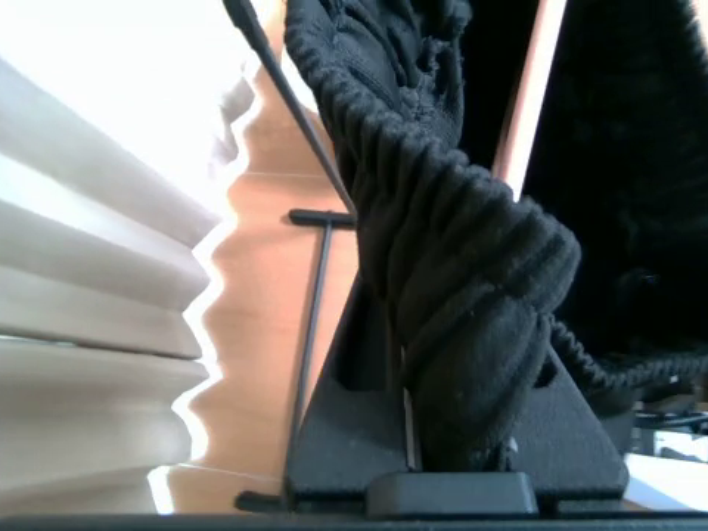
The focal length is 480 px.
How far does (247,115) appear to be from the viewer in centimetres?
141.7

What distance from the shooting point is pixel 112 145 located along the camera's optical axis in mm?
892

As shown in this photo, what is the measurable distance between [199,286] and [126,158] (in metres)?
0.427

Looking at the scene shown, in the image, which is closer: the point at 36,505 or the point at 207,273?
the point at 36,505

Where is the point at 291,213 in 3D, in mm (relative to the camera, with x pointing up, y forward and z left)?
(146, 1357, 172)

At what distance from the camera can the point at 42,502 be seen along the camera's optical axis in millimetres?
856

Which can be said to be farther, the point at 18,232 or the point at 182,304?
the point at 182,304

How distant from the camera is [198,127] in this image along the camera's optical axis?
1160 millimetres

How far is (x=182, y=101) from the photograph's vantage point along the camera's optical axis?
1083 mm

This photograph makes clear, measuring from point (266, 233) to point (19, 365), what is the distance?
27.07 inches

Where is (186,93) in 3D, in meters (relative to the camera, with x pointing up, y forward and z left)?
(0.385, 1.103, 0.373)

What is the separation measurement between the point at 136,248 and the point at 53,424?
0.352m

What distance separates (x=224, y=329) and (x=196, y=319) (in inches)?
3.10

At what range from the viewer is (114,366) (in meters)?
0.974

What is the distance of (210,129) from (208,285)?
1.323 feet

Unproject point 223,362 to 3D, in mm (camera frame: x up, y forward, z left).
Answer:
(-256, 1298, 343)

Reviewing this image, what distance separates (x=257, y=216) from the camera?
54.82 inches

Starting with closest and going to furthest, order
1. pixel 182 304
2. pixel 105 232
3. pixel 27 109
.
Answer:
pixel 27 109
pixel 105 232
pixel 182 304

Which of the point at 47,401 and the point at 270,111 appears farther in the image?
the point at 270,111

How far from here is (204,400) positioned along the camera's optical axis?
4.194ft

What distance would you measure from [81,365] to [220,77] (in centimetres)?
74.4

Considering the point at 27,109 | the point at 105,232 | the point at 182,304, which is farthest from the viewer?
the point at 182,304

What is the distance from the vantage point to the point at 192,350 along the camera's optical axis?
1232 mm
